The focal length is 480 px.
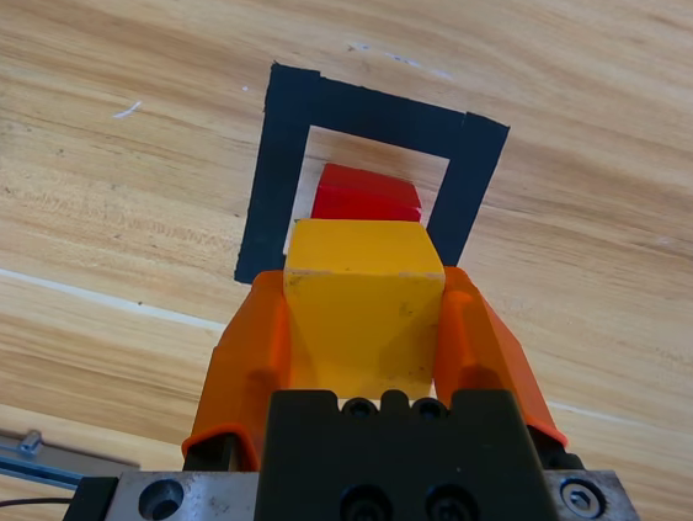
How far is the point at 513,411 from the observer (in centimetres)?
7.9

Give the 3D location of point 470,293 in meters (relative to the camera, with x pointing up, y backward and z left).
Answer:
(-0.008, -0.124, -0.032)

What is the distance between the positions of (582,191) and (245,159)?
150 mm

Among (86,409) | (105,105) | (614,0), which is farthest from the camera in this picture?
(86,409)

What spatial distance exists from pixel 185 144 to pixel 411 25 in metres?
0.108

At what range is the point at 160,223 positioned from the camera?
0.228 meters

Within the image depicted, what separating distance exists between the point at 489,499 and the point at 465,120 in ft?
0.552

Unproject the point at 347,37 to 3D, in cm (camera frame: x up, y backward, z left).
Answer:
(8.9, -19.2, -0.1)

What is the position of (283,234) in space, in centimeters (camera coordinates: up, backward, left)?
(1.2, -22.8, 3.0)

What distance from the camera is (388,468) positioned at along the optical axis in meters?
0.069

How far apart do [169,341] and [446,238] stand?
154mm

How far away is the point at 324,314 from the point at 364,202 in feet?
0.207

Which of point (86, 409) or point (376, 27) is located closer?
point (376, 27)

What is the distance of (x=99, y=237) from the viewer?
23.2 centimetres

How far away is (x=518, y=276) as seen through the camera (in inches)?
9.12

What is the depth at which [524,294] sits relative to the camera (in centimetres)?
23.6

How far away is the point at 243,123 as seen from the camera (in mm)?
208

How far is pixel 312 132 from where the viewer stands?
0.208 metres

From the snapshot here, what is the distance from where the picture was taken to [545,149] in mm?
207

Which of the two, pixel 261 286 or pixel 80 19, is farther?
pixel 80 19

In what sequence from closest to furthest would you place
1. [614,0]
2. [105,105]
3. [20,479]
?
[614,0]
[105,105]
[20,479]

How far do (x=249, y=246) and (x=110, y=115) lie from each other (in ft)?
0.275
